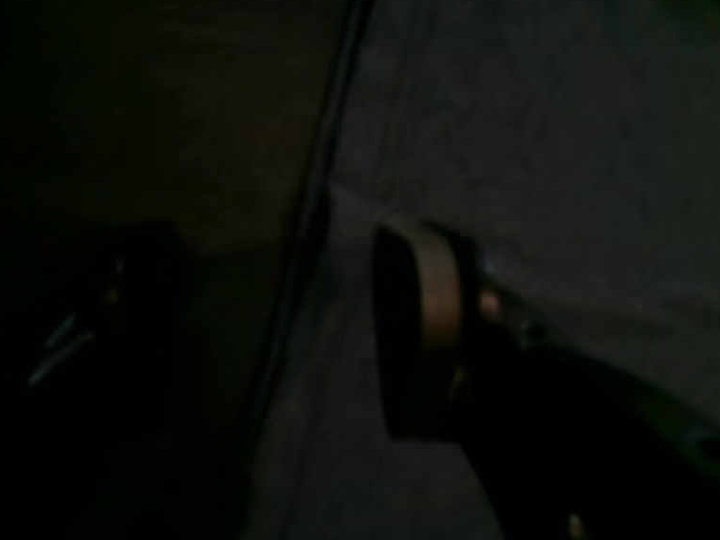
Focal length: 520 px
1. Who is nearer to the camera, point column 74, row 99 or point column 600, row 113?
Point column 74, row 99
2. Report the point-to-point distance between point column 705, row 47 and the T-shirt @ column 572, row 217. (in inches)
Approx. 3.9 inches
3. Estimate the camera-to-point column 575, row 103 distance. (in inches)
Approx. 6.9 inches
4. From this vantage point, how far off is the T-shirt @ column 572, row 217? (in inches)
Approx. 6.8 inches
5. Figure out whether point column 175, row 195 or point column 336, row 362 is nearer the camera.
Point column 175, row 195
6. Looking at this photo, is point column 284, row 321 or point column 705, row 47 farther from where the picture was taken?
Point column 705, row 47
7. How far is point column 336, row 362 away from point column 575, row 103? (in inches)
Approx. 4.5 inches
